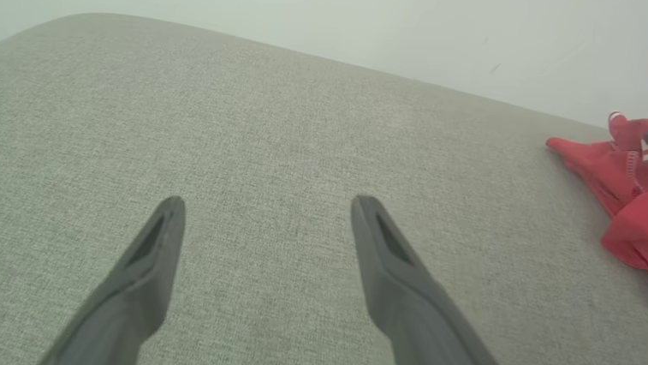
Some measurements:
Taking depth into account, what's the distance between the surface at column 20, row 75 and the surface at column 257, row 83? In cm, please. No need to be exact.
19 cm

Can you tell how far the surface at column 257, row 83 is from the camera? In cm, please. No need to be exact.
37 cm

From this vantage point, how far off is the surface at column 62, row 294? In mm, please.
175 mm

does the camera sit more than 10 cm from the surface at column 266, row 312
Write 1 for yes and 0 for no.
1

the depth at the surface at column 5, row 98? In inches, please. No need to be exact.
11 in

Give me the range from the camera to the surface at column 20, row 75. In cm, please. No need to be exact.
30 cm

